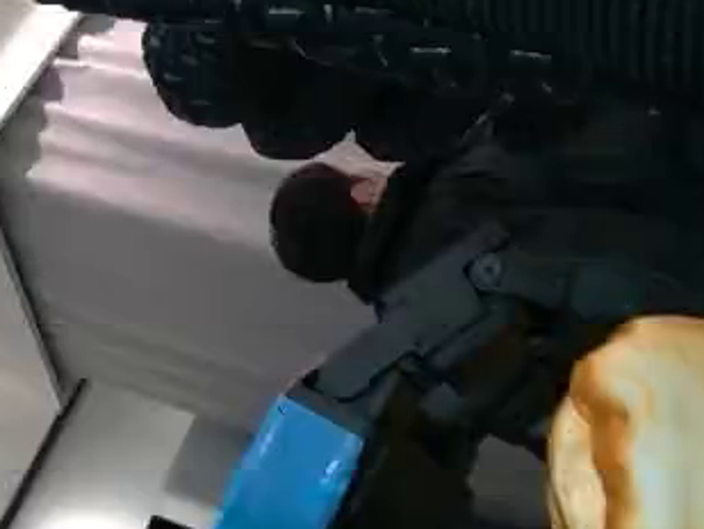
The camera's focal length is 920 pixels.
front-most of the bread at (686, 459), point (568, 345):
The bread at (686, 459)
straight-line distance the bread at (686, 459) to point (490, 400):
6.2 cm
camera depth of point (345, 384):
22.7 cm
point (522, 320) camera distance:
23.5 cm
